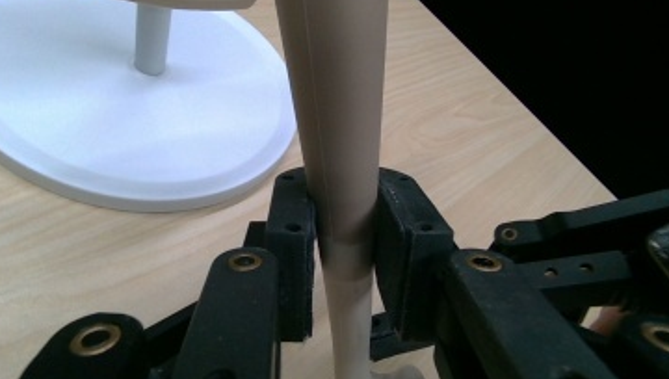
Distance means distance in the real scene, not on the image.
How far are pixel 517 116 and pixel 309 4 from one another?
0.479m

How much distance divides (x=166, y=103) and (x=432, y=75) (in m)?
0.301

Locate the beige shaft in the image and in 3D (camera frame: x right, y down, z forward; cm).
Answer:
(342,166), at (0.2, -0.5, 8.6)

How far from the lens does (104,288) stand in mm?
181

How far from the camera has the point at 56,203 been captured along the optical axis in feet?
0.632

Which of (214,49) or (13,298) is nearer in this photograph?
(13,298)

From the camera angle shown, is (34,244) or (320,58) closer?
(320,58)

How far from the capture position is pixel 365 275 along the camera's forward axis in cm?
11.0

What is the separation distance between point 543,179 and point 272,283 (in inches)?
16.73

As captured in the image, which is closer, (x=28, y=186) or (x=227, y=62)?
(x=28, y=186)

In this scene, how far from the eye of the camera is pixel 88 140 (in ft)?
0.687

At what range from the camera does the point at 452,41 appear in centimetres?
53.0

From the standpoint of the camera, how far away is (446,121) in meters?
0.407

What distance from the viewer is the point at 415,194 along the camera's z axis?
0.099 metres

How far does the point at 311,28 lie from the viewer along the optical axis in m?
0.068

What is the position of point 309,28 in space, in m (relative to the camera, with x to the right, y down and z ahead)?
(-0.004, -0.027, 0.068)

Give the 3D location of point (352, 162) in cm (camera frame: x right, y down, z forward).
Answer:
(0.4, -0.6, 8.5)

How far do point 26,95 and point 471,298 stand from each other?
245 mm
